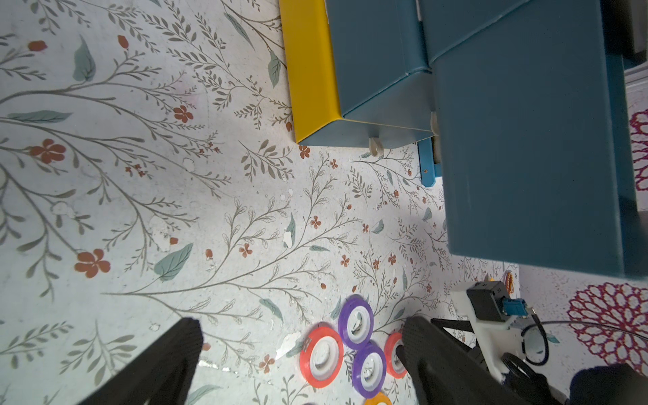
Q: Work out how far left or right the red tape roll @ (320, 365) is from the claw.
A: right 1.4 cm
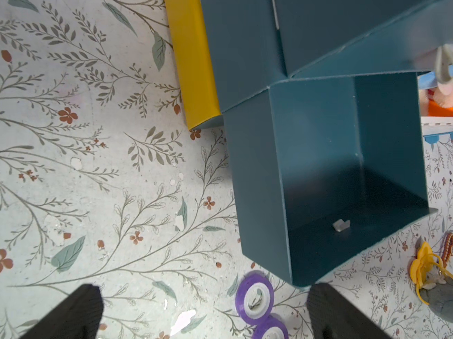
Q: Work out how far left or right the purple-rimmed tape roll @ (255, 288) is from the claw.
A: right 5.6 cm
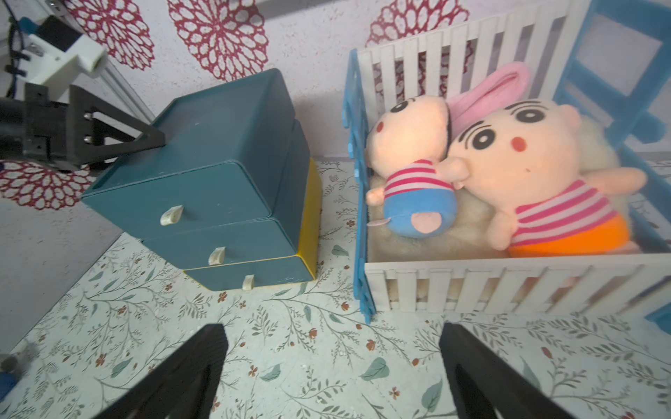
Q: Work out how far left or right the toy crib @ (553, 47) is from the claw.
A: right 29.5 cm
